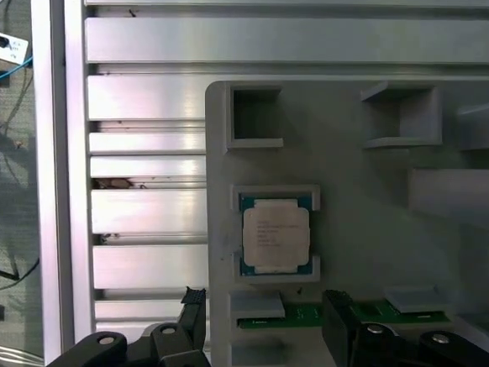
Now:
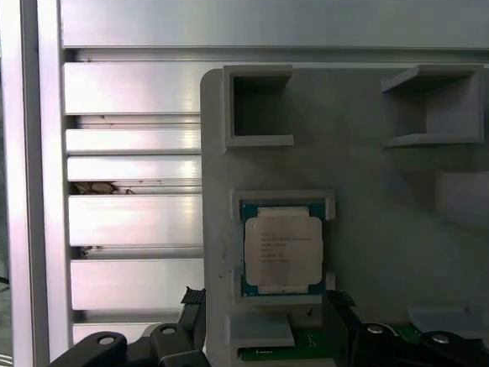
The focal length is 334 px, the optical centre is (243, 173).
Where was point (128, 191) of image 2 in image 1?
[141, 186]
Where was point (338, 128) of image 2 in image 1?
[323, 132]
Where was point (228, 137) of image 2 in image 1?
[229, 140]
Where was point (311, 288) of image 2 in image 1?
[300, 268]
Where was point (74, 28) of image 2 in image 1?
[96, 46]
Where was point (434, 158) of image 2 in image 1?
[407, 157]
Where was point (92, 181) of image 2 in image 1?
[111, 178]
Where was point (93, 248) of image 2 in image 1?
[111, 235]
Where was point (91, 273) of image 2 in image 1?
[110, 257]
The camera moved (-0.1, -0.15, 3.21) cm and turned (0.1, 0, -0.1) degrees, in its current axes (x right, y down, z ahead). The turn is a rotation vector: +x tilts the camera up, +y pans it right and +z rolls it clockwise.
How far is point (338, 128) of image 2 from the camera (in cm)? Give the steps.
Match in image 1: (323, 132)
Lens distortion: small
Corrected for the turn = (323, 132) rotated by (-0.1, 0, 0.1) degrees = (323, 133)
Parallax in x = 323 - 338 = -15 px
Pixels from centre = 323 - 243 = 80 px
Depth = (focal length * move right - pixels from centre * move ahead) / parallax = (334 * (-0.1) - 80 * 3.21) / (-15) = (-33.4 - 256.8) / (-15) = -290.2 / (-15) = 19.3 cm
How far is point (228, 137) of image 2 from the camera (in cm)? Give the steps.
Match in image 1: (229, 140)
Lens distortion: small
Corrected for the turn = (229, 140) rotated by (-0.1, 0, 0.1) degrees = (229, 141)
Parallax in y = 141 - 137 = 4 px, too small to triangulate
Estimated depth: about 15.6 cm
